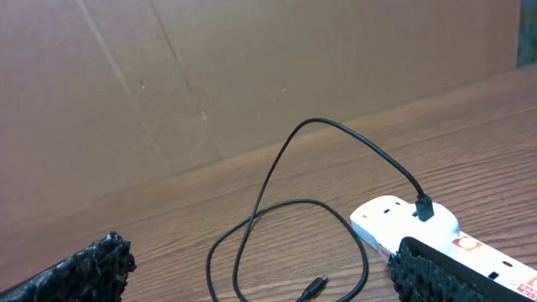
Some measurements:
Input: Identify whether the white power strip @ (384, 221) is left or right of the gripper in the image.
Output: Right.
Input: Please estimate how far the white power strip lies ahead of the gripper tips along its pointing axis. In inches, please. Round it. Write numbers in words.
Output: Six inches.
